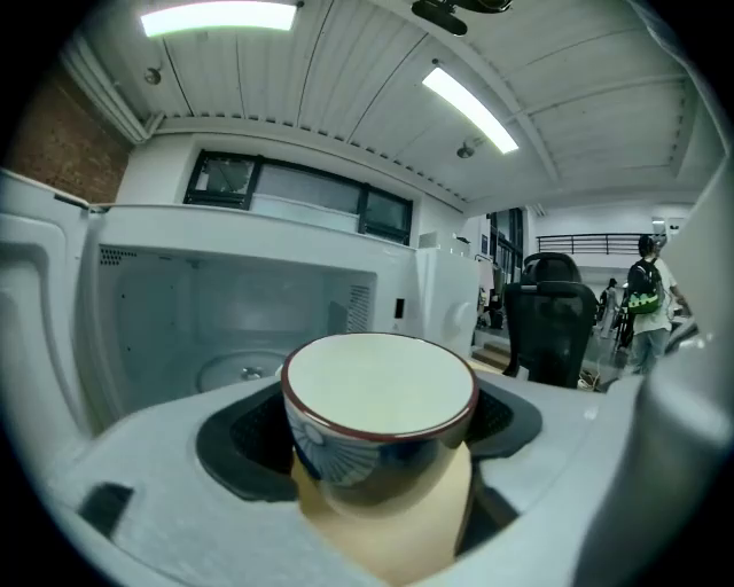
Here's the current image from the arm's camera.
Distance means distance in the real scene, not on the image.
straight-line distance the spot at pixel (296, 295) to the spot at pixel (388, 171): 2.71 m
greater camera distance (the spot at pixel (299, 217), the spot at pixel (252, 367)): the spot at pixel (299, 217)
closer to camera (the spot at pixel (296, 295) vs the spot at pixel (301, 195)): the spot at pixel (296, 295)
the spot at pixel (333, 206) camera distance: 2.46 m
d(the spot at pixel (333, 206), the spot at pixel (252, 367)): 2.67 m
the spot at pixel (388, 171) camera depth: 2.32 m
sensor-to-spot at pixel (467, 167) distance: 2.08 m
